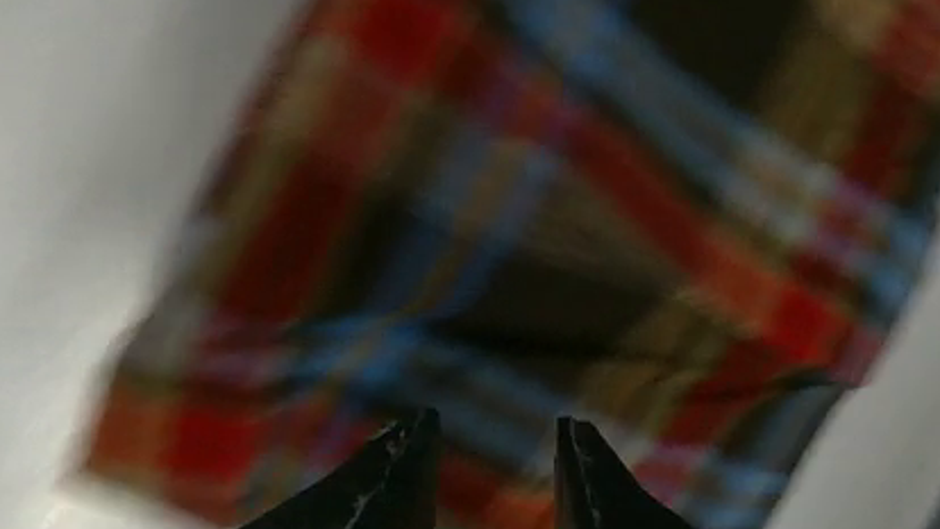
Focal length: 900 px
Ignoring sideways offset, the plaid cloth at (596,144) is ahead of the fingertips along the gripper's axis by 94 mm.
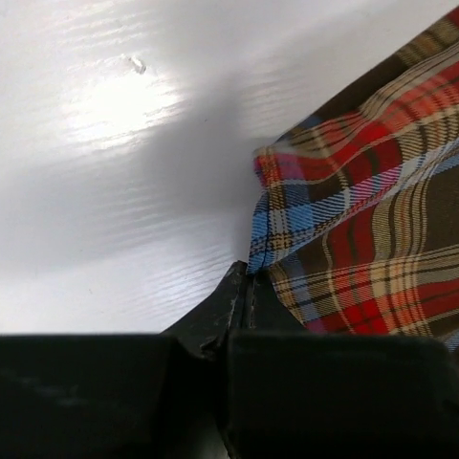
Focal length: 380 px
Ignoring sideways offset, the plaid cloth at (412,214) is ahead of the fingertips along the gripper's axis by 35 mm.
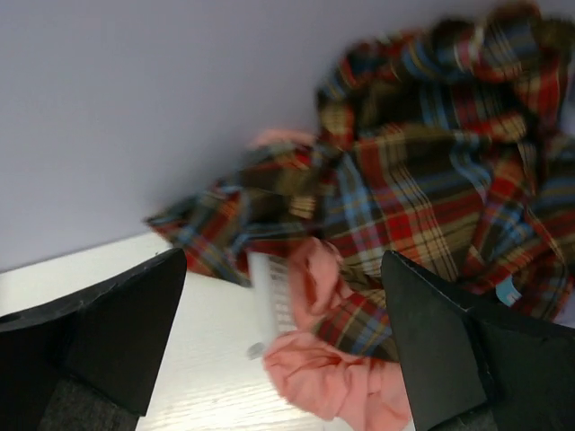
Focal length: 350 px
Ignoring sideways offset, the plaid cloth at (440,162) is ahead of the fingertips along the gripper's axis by 146 mm.
